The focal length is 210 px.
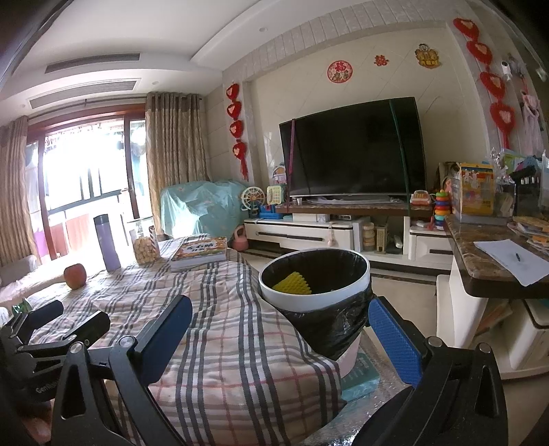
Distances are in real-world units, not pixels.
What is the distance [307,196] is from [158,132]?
2.14 metres

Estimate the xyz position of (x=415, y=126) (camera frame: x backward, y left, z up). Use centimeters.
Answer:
(-105.3, -91.0, 73.0)

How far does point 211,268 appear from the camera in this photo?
497mm

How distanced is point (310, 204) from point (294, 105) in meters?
1.05

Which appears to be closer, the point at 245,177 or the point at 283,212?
the point at 283,212

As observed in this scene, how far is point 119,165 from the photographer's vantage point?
291.8 centimetres

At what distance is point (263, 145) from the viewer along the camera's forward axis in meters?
2.23

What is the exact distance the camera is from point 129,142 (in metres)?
2.10

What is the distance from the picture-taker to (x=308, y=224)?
1672mm

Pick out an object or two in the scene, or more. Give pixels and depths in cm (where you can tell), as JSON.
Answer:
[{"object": "marble counter", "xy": [480, 273]}, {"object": "white trash bin", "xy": [314, 298], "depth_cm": 28.2}]

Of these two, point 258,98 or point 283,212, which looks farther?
point 258,98

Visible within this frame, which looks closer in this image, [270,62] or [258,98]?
[270,62]

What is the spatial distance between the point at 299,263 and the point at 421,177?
1213mm

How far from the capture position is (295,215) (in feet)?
5.82

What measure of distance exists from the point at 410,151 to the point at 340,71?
3.336ft

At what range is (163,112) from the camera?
2196 mm

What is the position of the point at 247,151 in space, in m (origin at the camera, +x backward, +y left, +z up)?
(-2.258, 0.363, 0.966)

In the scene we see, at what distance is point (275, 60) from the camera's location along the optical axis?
1665 millimetres
